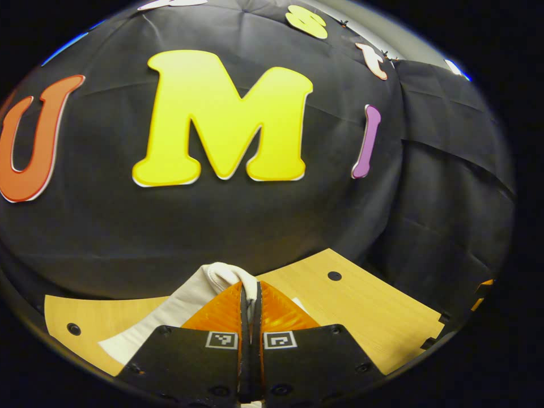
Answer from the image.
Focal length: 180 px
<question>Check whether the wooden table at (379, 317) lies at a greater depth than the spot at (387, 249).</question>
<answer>No.</answer>
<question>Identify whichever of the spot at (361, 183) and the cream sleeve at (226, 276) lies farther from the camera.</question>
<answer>The spot at (361, 183).</answer>
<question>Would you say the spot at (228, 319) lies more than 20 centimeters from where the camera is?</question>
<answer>No.</answer>
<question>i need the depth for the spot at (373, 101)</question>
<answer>0.442 meters.</answer>
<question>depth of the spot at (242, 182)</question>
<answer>0.329 meters.</answer>
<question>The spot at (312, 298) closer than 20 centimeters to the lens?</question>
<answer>No.</answer>
